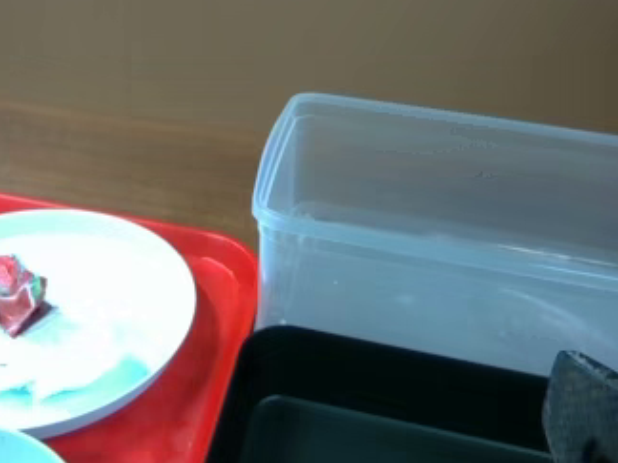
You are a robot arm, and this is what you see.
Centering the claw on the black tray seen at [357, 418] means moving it 5.6 centimeters to the right and 18.6 centimeters down.
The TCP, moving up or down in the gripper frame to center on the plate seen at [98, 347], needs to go 17.1 centimeters down.
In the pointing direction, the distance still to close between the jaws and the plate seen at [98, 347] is 19.6 centimeters.
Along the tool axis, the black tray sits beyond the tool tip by 16.2 centimeters.
